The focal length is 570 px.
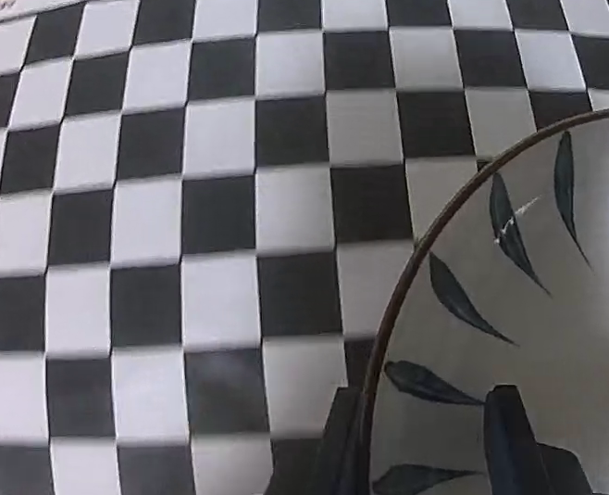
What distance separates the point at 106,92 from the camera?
0.271 metres

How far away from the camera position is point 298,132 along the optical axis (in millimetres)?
260

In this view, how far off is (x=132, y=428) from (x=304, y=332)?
8.5 cm

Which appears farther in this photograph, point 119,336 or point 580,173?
point 119,336

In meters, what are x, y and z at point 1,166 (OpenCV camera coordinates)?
(-0.159, -0.041, 0.261)

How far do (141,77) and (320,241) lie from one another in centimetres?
12.7

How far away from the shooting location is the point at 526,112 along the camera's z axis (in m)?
0.260

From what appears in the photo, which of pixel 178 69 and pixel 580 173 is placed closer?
pixel 580 173

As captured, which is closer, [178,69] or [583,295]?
[583,295]

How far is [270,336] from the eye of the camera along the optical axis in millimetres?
232

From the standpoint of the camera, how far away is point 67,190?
10.06 inches

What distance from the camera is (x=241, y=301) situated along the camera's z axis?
23.7 cm

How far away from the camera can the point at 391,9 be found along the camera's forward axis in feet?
0.922

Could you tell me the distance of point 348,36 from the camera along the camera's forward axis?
276 mm

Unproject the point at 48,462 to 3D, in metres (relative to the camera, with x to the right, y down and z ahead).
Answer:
(-0.116, 0.091, 0.219)

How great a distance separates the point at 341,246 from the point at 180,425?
0.102 m

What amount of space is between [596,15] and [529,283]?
8.45 inches

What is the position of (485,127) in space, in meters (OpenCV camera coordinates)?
(0.086, -0.058, 0.258)

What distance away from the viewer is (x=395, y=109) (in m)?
0.262

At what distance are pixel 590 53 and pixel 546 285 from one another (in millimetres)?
181

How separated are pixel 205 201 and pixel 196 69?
2.81 inches
